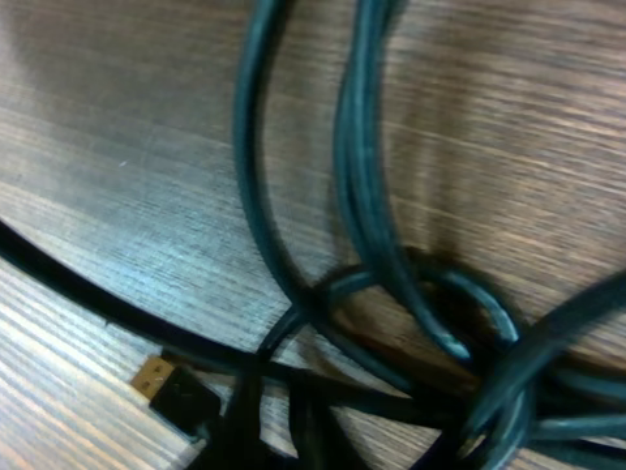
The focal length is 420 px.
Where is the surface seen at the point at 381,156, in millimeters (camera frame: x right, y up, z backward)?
(15, 17, -94)

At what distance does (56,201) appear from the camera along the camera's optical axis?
134 millimetres

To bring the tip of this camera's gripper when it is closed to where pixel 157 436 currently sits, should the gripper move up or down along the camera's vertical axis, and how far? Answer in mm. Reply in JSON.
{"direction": "down", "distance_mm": 36}

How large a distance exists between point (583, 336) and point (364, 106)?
0.212ft

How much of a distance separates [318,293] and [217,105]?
54mm

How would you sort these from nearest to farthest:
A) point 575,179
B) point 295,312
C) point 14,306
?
point 575,179, point 295,312, point 14,306

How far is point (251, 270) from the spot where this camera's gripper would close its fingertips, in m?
0.03

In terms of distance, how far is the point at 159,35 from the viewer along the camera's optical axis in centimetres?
10.6

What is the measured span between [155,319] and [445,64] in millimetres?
103

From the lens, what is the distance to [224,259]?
116mm

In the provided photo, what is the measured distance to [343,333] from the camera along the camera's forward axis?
0.11 meters

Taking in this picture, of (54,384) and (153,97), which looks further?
(54,384)

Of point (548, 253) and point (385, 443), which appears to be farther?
point (385, 443)

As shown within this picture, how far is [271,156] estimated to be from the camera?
103 millimetres

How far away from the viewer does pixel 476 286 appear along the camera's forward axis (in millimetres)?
92

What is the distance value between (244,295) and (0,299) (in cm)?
11.4

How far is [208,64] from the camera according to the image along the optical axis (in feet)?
0.34

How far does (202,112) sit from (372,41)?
1.80 inches

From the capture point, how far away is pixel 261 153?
0.342 ft

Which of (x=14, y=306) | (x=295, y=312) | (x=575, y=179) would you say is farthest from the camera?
(x=14, y=306)

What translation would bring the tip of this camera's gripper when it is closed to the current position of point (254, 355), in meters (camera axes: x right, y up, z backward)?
(-0.009, 0.001, -0.023)

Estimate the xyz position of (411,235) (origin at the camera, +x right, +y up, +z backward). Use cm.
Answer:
(2.2, 0.0, -9.7)

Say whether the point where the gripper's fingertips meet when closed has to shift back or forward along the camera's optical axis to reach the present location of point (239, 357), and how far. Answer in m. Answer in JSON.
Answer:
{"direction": "forward", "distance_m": 0.022}

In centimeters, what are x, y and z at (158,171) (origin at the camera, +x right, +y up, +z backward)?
(-4.4, 1.8, -11.6)

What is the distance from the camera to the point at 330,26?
0.09 metres
